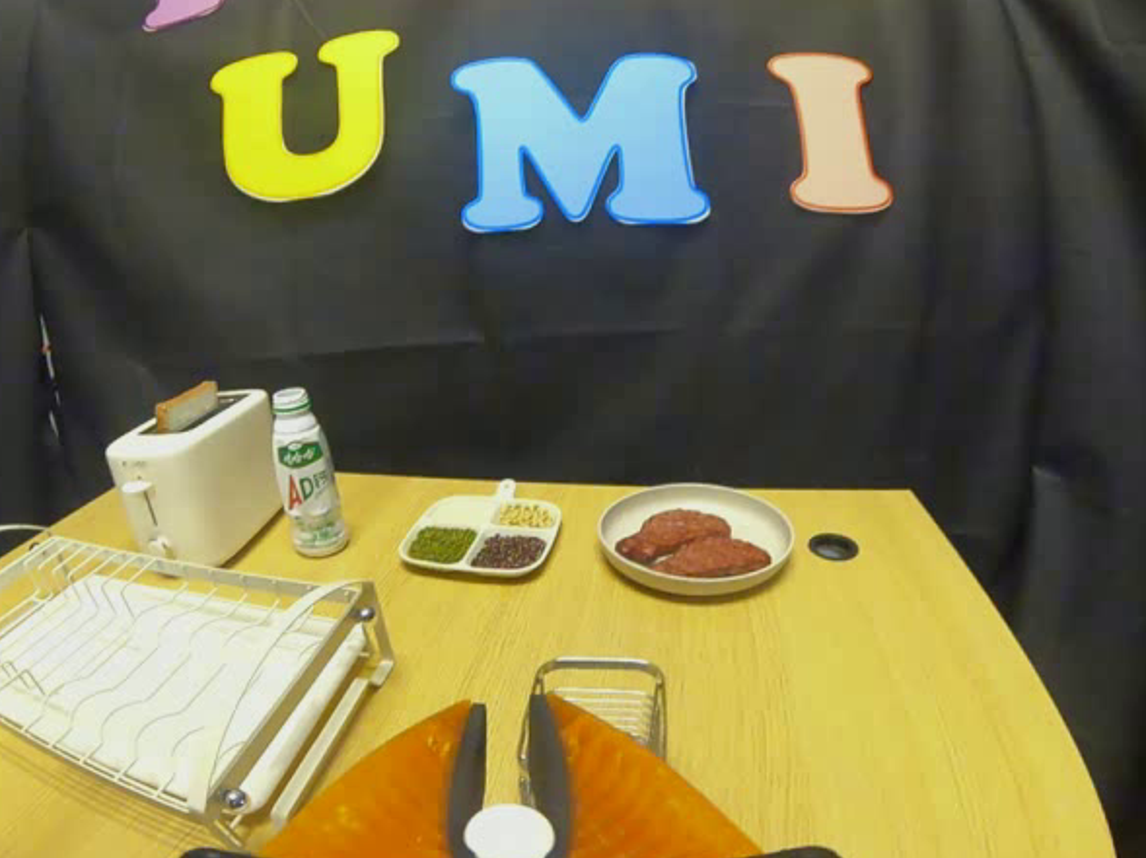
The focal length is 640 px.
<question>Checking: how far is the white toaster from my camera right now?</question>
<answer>59.1 centimeters</answer>
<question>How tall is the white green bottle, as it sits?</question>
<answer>19.8 centimeters</answer>
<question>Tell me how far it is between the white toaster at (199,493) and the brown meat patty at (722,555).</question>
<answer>52.7 centimeters</answer>
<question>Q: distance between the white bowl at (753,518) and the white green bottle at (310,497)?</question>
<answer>47.5 centimeters</answer>
